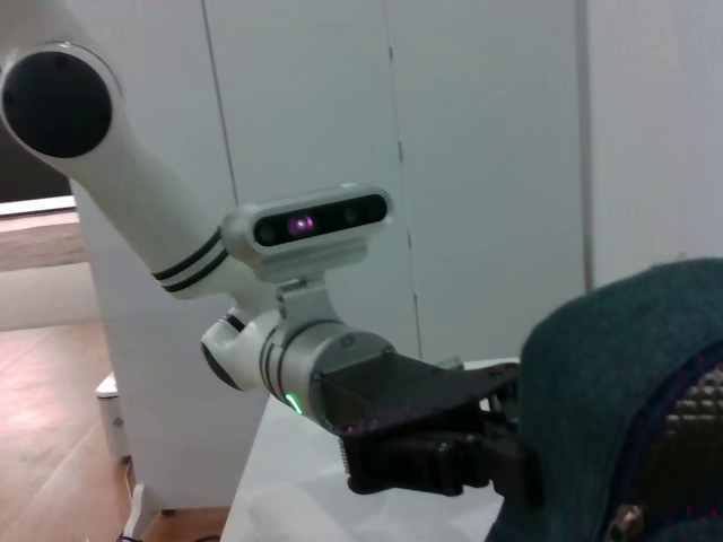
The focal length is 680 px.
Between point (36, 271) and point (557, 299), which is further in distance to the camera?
point (36, 271)

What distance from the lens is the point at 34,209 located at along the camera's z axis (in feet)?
18.048

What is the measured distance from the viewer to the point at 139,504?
1734 mm

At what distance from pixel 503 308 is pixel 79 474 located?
1.426 meters

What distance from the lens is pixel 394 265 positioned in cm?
152.1

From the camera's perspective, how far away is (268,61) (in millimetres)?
1425

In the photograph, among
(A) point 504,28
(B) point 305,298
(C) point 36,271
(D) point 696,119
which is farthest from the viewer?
(C) point 36,271

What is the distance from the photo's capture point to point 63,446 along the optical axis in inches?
90.69

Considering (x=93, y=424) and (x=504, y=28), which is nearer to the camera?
(x=504, y=28)

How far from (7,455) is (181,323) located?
1114 mm

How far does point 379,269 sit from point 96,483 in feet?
3.831

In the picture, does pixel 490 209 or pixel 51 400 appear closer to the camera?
pixel 490 209

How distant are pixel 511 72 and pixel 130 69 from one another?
2.592 feet

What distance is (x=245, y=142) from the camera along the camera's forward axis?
4.849ft

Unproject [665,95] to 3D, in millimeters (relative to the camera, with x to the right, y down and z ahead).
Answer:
(424, -256, 988)

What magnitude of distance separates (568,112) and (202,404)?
42.50 inches

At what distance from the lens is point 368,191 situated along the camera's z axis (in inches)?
15.30

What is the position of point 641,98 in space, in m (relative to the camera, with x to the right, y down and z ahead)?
(0.424, -0.275, 1.078)

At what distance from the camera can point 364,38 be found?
1.392 metres

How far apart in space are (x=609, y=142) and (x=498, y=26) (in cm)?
32.5

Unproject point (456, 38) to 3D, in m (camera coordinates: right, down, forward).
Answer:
(0.175, -0.471, 1.376)

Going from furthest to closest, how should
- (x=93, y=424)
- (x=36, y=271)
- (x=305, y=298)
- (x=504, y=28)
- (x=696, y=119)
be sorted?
(x=36, y=271) → (x=93, y=424) → (x=504, y=28) → (x=696, y=119) → (x=305, y=298)

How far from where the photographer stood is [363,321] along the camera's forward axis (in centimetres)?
156.9
